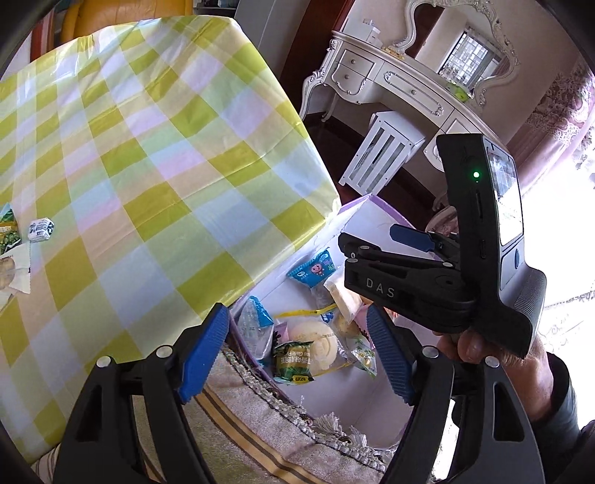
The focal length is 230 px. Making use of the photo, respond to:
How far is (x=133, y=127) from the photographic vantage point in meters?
0.230

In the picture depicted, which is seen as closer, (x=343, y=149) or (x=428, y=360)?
(x=428, y=360)

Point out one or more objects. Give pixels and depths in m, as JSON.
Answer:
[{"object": "striped fringed cushion", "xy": [260, 428], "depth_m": 0.109}, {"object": "bun", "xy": [316, 344], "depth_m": 0.272}, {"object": "box", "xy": [376, 220], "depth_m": 0.386}]

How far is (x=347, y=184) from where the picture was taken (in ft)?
4.327

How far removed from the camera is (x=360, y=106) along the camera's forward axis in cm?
147.6

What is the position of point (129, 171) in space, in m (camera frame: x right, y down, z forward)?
(-0.196, -0.089, 0.203)

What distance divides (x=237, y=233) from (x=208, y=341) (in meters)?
0.138

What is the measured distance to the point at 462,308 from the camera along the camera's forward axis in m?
0.086

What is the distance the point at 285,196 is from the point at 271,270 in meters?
0.091

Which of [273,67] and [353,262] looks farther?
[273,67]

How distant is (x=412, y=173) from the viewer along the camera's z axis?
1.576 metres

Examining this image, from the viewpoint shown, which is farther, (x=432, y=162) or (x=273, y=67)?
(x=273, y=67)

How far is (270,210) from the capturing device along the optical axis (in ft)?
0.782

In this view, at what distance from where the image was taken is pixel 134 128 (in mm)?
230

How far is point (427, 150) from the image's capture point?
1.017 m

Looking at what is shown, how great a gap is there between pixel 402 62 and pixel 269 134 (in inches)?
44.59

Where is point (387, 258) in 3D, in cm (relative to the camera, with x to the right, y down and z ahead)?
(6.0, 0.7, 14.6)

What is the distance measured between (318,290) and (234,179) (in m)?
0.197
